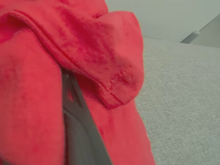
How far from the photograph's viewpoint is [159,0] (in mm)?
578

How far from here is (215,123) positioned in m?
0.291

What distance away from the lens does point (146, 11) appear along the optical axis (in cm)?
59.7

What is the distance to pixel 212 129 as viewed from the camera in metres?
0.279
